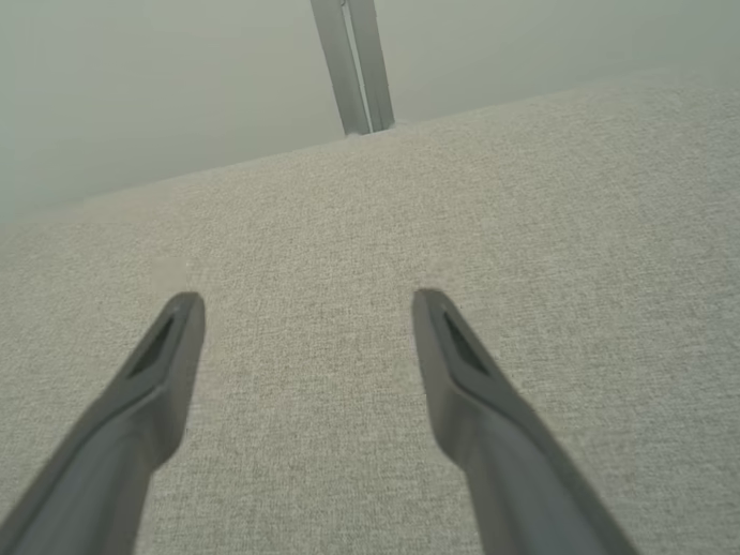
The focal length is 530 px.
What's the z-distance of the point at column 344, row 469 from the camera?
approximately 21.7 cm
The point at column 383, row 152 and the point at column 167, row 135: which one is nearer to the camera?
the point at column 383, row 152
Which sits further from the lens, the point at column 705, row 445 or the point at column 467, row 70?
the point at column 467, row 70
